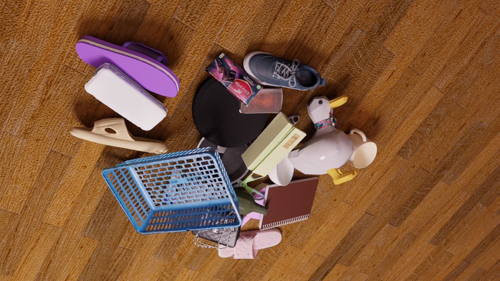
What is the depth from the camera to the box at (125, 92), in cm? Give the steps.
Edges: (93, 73), (161, 121)
Actual span across the view ≈ 21.6 cm
Apparent span = √((161 − 93)² + (121 − 73)²) = 83 px
Focal length ≈ 360 px
Distance = focal length × actual span / apparent span = 360 × 21.6 / 83 = 93.7 cm
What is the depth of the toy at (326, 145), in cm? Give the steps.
Edges: (339, 97), (339, 184)
Actual span across the view ≈ 26.5 cm
Apparent span = 184 − 97 = 87 px
Distance = focal length × actual span / apparent span = 360 × 26.5 / 87 = 109.7 cm
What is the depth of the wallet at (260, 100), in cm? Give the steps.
Edges: (240, 103), (282, 103)
Actual span across the view ≈ 12.0 cm
Apparent span = 282 − 240 = 42 px
Distance = focal length × actual span / apparent span = 360 × 12.0 / 42 = 102.9 cm
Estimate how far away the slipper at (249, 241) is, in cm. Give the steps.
Edges: (217, 248), (280, 242)
Actual span across the view ≈ 22.5 cm
Apparent span = √((280 − 217)² + (248 − 242)²) = 63 px
Distance = focal length × actual span / apparent span = 360 × 22.5 / 63 = 128.6 cm
